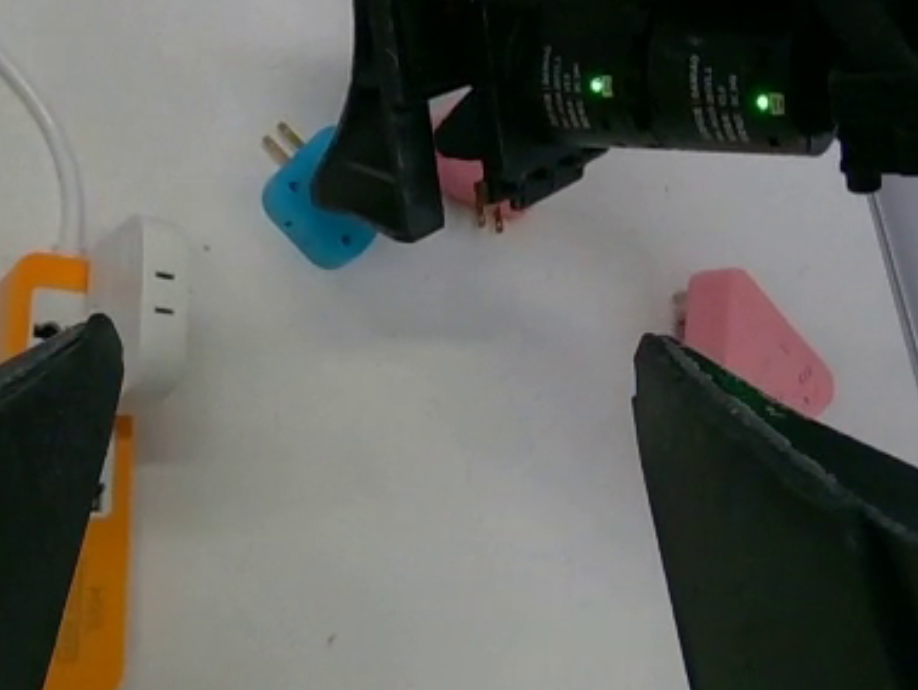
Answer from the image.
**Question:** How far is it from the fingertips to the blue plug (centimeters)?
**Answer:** 31 centimeters

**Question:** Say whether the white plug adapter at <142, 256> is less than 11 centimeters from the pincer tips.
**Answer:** No

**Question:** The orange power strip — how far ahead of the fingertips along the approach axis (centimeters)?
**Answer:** 12 centimeters

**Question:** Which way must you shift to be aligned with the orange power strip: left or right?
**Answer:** Left

